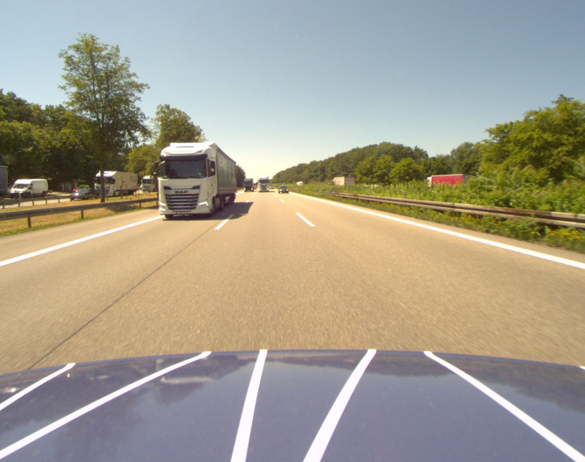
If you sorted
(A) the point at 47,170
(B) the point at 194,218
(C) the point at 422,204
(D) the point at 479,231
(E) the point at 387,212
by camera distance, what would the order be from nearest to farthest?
(D) the point at 479,231, (C) the point at 422,204, (B) the point at 194,218, (E) the point at 387,212, (A) the point at 47,170

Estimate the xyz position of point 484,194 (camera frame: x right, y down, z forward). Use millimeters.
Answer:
(6849, -1379, 12181)

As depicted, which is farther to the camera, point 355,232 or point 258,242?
point 355,232

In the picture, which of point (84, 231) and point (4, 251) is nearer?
point (4, 251)

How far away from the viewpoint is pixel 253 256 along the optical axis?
7.59 meters

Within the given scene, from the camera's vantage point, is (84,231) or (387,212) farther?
(387,212)

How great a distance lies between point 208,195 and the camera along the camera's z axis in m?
15.1

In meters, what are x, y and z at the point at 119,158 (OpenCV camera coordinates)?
(-15.04, -6.17, 25.85)

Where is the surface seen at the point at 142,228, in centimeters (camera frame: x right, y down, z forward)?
(-626, -9, 1284)

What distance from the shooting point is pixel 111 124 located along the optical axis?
25.2 m

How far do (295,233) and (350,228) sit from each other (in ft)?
7.18

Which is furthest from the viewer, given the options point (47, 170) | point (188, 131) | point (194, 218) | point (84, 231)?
point (47, 170)

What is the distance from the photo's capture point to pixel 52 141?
54957 millimetres

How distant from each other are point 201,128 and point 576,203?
1682 inches

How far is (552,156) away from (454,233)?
106ft

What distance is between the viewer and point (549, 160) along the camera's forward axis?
33.9 m

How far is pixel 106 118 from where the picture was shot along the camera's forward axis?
79.9ft

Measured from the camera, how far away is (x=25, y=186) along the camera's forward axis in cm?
3904

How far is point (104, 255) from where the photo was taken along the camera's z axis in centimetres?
784

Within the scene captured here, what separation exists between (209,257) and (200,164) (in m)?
9.94

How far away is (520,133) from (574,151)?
4.91 m

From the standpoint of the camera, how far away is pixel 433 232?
1077 centimetres

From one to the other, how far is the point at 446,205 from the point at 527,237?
4.04 meters
